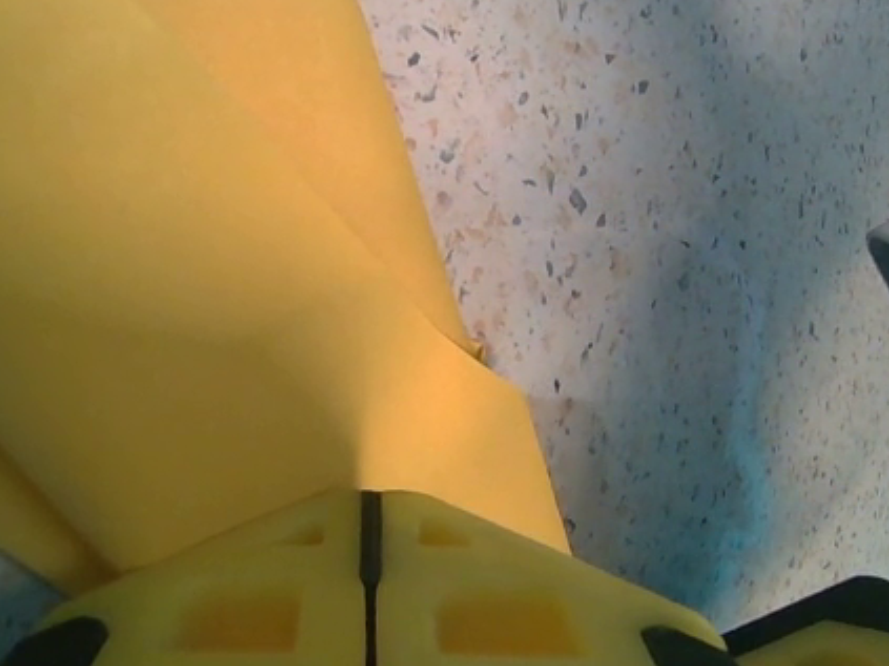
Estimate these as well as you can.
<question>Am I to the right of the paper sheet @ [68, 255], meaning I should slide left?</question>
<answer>yes</answer>
